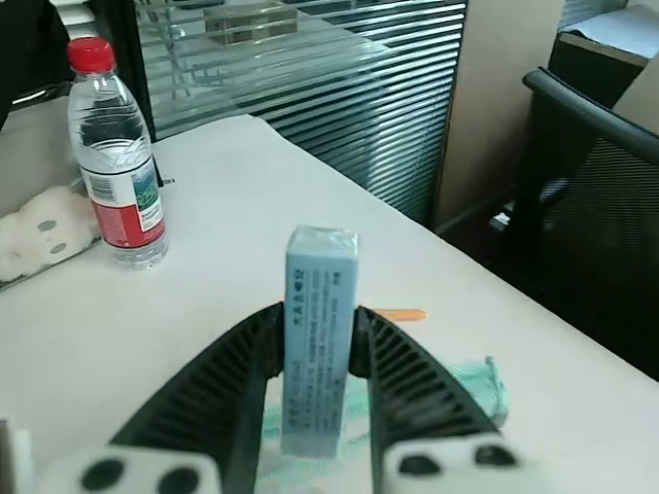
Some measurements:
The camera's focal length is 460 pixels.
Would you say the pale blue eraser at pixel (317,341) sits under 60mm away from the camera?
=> No
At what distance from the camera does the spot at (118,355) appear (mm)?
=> Approximately 417mm.
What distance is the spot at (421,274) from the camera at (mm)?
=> Approximately 536mm.
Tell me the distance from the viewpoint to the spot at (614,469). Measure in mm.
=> 380mm or so.
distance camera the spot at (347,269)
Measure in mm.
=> Estimated at 122mm.
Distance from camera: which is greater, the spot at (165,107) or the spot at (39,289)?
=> The more distant is the spot at (165,107).
